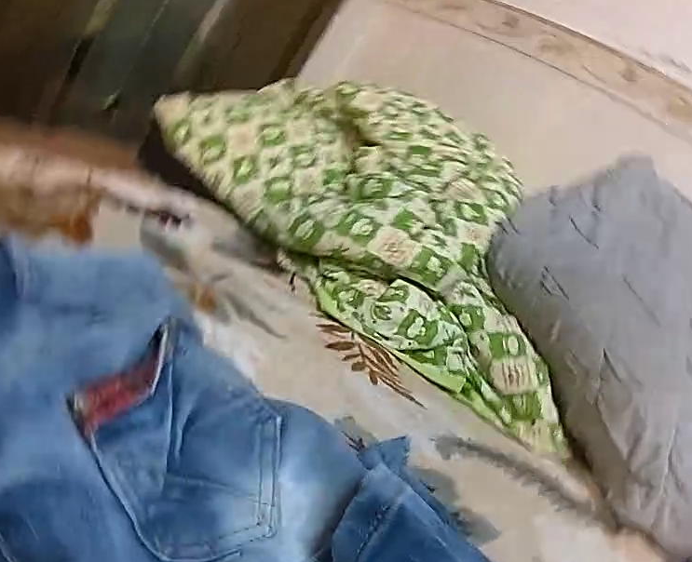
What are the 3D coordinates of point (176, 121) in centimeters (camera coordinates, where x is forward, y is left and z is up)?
(74.8, 23.6, 22.6)

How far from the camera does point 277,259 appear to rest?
686 mm

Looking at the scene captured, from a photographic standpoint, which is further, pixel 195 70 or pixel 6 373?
pixel 195 70

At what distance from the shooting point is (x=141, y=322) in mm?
302

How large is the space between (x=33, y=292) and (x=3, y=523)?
0.13m

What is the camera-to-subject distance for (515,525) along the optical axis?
0.42 meters

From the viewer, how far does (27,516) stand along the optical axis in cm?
17.2

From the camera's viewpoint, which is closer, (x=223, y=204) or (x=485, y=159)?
(x=223, y=204)

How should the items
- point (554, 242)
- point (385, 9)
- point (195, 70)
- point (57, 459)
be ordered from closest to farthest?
1. point (57, 459)
2. point (554, 242)
3. point (195, 70)
4. point (385, 9)

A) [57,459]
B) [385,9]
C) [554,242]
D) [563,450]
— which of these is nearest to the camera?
[57,459]

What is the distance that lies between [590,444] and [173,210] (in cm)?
55.6

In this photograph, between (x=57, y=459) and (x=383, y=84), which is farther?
(x=383, y=84)

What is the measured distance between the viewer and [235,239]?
0.68 meters

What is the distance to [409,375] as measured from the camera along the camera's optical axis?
0.59 m

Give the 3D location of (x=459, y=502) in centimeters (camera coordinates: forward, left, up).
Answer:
(41.2, -8.6, -17.1)

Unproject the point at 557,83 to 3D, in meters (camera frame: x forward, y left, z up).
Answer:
(1.059, -0.401, 0.418)

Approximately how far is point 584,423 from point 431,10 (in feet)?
3.51

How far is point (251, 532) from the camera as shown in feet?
0.78

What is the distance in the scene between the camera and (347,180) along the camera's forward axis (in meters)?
0.76

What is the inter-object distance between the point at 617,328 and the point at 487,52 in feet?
2.63

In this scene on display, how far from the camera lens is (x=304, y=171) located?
28.81 inches

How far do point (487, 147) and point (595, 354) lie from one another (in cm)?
45.4

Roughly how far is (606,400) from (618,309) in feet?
0.39
